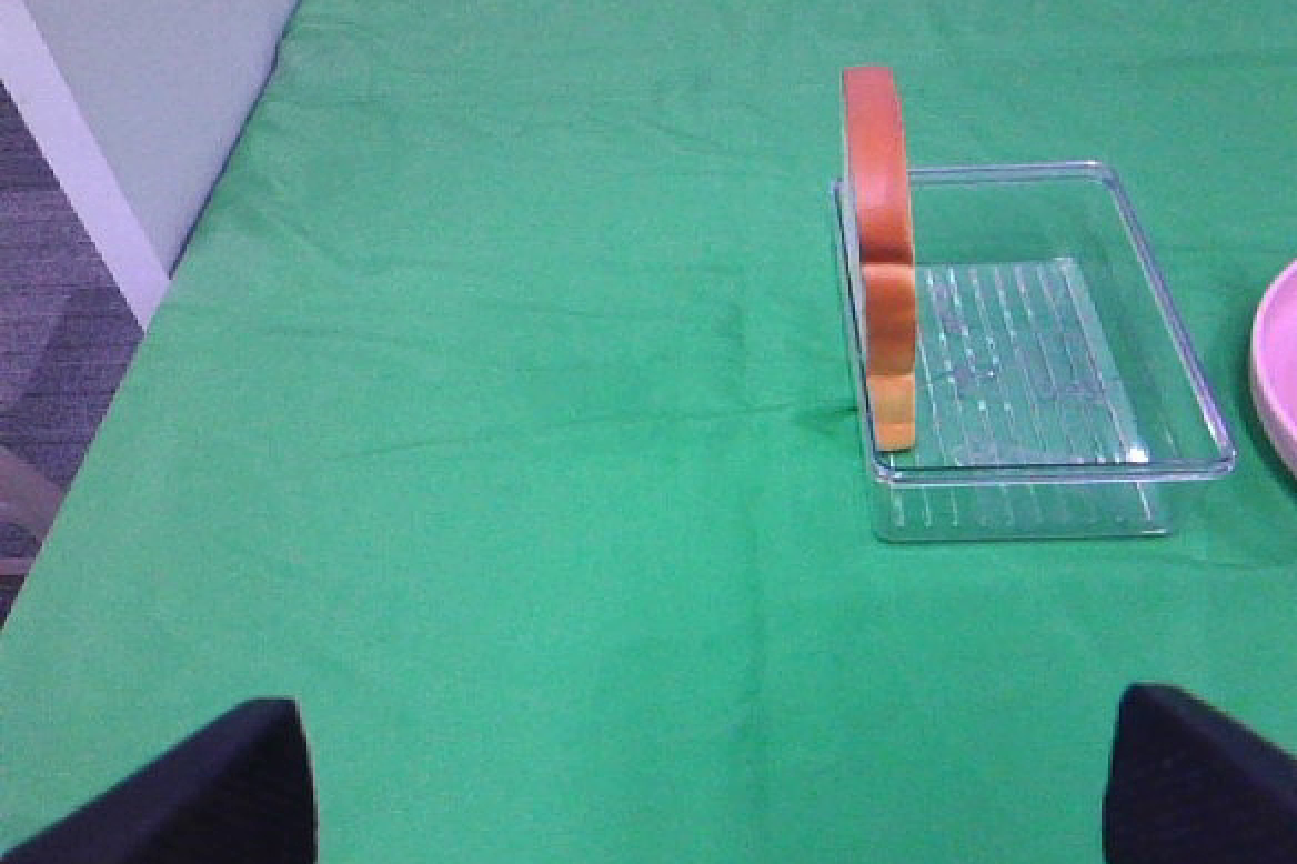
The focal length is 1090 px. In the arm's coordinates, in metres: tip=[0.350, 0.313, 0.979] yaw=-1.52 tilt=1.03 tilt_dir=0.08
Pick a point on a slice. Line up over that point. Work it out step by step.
Slice: at (876, 156)
Spot straight below the gripper: below the picture
Error right in the picture ≈ 0.059 m
Error up in the picture ≈ 0.287 m
Picture right, in the arm's axes = (cos(yaw), sin(yaw)) = (cos(-1.52), sin(-1.52)) = (0.051, -0.999)
Picture up, in the arm's axes = (-sin(yaw), cos(yaw)) = (0.999, 0.051)
Move = error right · picture right + error up · picture up = 0.059 · (0.051, -0.999) + 0.287 · (0.999, 0.051) = (0.290, -0.044) m
Target = tip + move = (0.350, 0.313) + (0.290, -0.044) = (0.640, 0.269) m
Distance to move = √(0.290² + (-0.044)²) = 0.293 m
Already lined up (within 0.02 m)? 0.293 ≥ 0.02, so no
